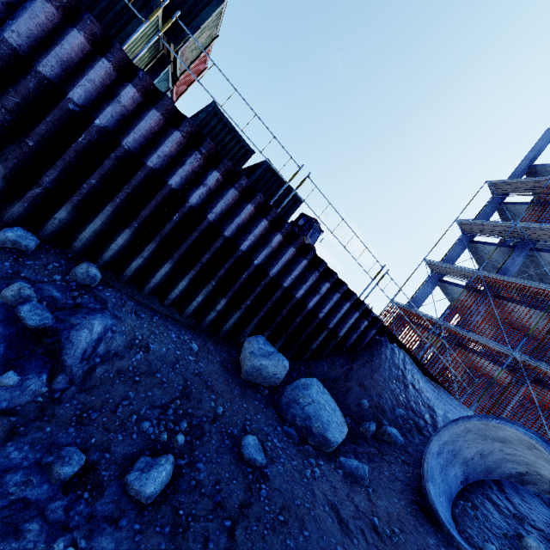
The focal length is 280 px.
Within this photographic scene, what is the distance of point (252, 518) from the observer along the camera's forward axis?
10.6ft

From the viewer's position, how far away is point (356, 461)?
4777mm

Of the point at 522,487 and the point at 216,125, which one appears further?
the point at 216,125

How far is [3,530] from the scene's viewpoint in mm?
2291

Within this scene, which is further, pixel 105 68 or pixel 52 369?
pixel 105 68

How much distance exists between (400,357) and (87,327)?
8580 mm

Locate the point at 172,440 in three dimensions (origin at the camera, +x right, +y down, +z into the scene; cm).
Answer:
(-140, 225, 374)

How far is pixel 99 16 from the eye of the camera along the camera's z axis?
24.0 ft

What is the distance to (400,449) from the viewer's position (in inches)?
241

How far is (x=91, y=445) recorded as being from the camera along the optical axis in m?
3.24

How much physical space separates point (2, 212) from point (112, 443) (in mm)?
4377

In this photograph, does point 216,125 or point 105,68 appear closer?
point 105,68

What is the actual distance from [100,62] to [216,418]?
629 cm

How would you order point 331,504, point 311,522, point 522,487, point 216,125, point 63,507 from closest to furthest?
point 63,507 < point 311,522 < point 331,504 < point 522,487 < point 216,125

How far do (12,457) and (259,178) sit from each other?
10773 millimetres

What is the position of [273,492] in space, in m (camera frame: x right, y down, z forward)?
(-0.02, 2.89, 3.65)

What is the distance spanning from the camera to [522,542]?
176 inches

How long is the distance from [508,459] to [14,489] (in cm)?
812

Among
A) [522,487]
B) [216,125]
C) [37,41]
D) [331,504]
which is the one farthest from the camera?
[216,125]

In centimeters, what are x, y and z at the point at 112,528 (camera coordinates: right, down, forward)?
(-158, 246, 267)

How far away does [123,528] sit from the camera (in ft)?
8.89

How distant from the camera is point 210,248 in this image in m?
6.14

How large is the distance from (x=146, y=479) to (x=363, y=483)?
3.49m
